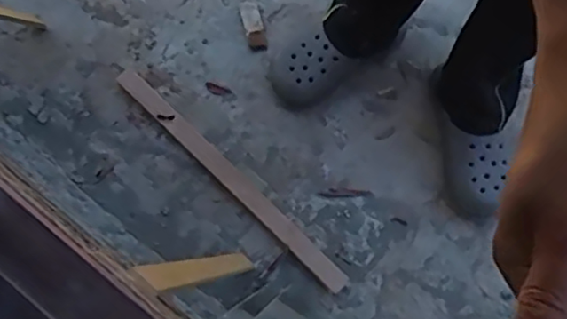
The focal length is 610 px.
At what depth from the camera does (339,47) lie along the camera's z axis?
1002mm

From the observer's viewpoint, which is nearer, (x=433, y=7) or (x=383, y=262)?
(x=383, y=262)

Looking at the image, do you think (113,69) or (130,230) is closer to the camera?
(130,230)

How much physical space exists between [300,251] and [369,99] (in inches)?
11.30

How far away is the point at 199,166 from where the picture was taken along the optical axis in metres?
1.007

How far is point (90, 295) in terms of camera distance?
322mm

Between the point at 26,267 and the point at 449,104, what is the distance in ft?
2.382

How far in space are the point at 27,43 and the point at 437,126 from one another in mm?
710

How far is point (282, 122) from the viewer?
102.2 cm

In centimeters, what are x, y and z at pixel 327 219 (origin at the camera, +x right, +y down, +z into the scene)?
(7.1, 9.7, 98.6)

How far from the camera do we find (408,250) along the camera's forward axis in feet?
3.210

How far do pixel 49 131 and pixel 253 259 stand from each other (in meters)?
0.392

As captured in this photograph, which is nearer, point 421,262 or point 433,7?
point 421,262

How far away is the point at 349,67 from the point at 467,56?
19.3 cm

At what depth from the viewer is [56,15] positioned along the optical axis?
3.453ft

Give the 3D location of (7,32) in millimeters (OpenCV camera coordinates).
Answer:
(-474, -218, 1035)

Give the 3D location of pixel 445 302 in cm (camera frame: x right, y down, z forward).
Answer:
(25.1, 22.1, 96.0)

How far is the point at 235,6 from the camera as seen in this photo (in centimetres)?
107.3

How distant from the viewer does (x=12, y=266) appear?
0.318 metres

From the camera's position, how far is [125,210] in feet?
3.132

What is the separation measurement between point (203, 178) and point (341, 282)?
27.6 cm
